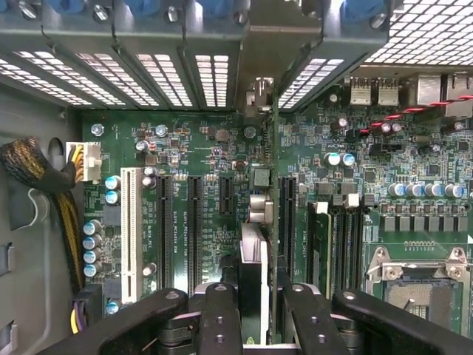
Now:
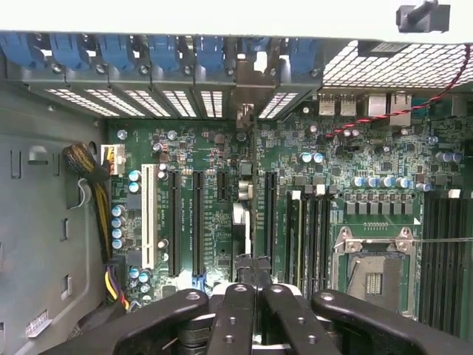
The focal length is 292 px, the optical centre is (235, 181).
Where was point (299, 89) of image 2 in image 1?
[351, 49]
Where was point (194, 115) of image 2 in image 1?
[190, 103]
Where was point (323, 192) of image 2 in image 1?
[356, 204]
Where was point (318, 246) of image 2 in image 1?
[348, 272]
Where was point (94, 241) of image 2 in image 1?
[60, 268]
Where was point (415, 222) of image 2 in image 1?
[469, 241]
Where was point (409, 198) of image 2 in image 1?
[462, 210]
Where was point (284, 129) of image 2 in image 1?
[304, 123]
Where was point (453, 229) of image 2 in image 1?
out of view
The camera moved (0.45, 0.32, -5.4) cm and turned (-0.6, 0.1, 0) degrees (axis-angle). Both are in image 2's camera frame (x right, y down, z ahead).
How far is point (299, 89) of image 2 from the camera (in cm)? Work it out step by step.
Match in image 1: (351, 49)
Lens distortion: small
With the camera's turn undone = (351, 49) rotated by (0.6, -0.1, 0) degrees = (351, 45)
Parallax in x = 351 − 299 = 52 px
Pixels from centre = 351 − 235 = 116 px
Depth = (focal length × move right − pixels from centre × move ahead) / parallax = (292 × 0.45 − 116 × (-5.4)) / 52 = (131.4 − (-626.4)) / 52 = 757.8 / 52 = 14.6 cm
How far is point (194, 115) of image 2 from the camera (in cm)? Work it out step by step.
Match in image 1: (190, 103)
Lens distortion: small
With the camera's turn undone = (190, 103) rotated by (0.6, -0.1, 0) degrees = (189, 100)
Parallax in y = 100 − 115 = -15 px
Pixels from centre = 100 − 181 = -81 px
Depth = (focal length × move down − pixels from centre × move ahead) / parallax = (292 × 0.32 − (-81) × (-5.4)) / (-15) = (93.44 − 437.4) / (-15) = -343.96 / (-15) = 22.9 cm
